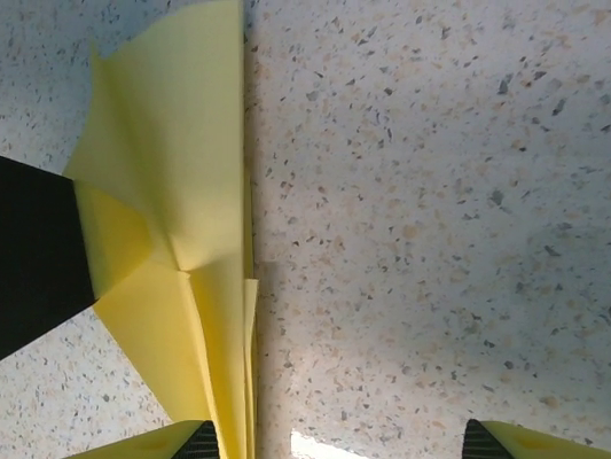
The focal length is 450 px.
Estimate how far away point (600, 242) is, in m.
0.116
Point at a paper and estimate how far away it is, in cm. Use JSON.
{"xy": [161, 147], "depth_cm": 18.2}
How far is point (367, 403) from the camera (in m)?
0.144
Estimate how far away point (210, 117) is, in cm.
17.2
